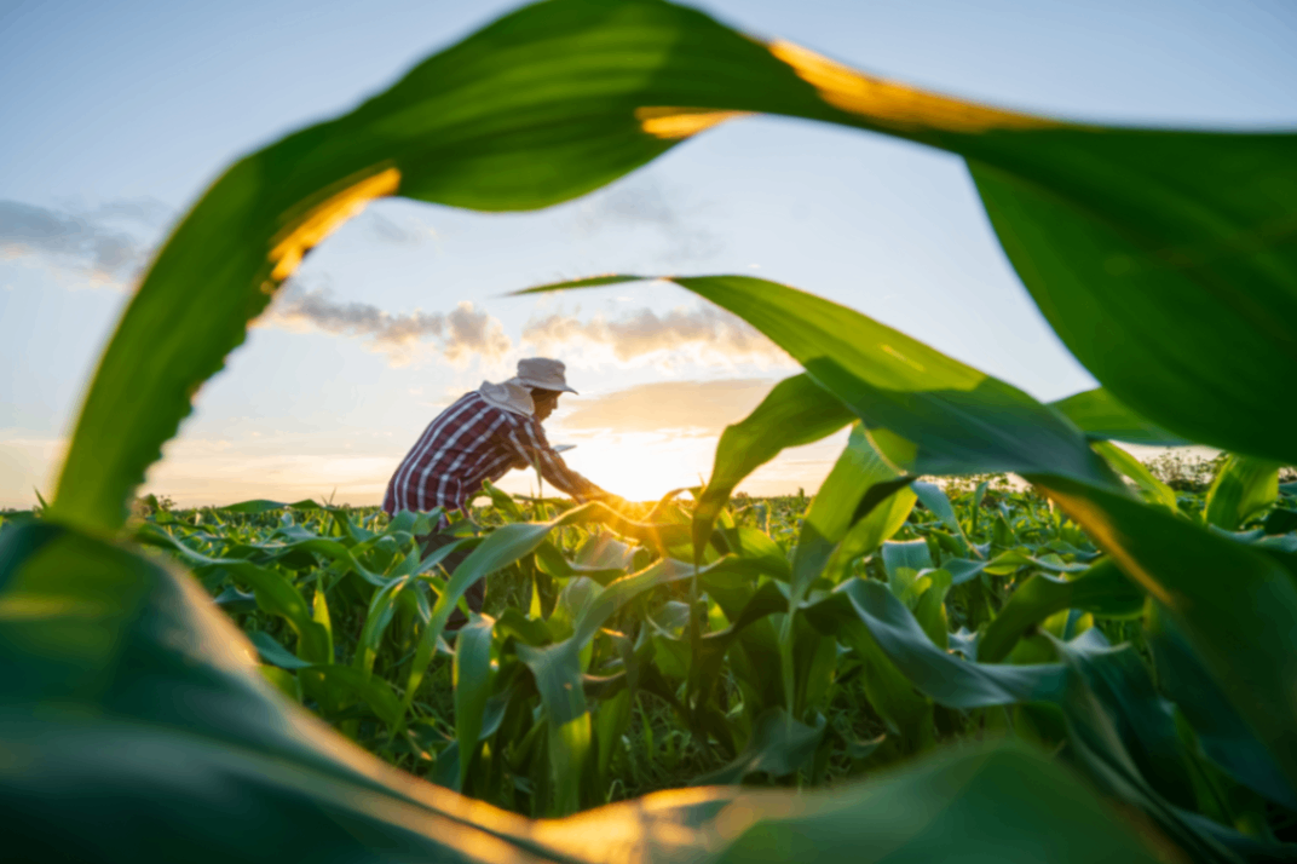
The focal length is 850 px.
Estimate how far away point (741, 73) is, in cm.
50.6
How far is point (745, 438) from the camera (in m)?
0.738
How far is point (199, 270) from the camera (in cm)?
48.6
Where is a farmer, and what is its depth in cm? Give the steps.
Pixel: (484, 453)
Edge pixels: (419, 539), (561, 364)
Span in pixels = √((561 − 419)² + (539 − 364)²) = 225 px
Actual span ≈ 94.5 cm
Distance from the camera = focal length × actual span ÷ span in pixels = 850 × 94.5 ÷ 225 = 357.0 cm
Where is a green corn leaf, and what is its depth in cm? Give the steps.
Pixel: (905, 385)
Edge pixels: (542, 287), (1118, 484)
Span in pixels = √((1118 − 542)² + (484 − 287)²) = 609 px
Actual span ≈ 45.5 cm
Distance from the camera = focal length × actual span ÷ span in pixels = 850 × 45.5 ÷ 609 = 63.5 cm
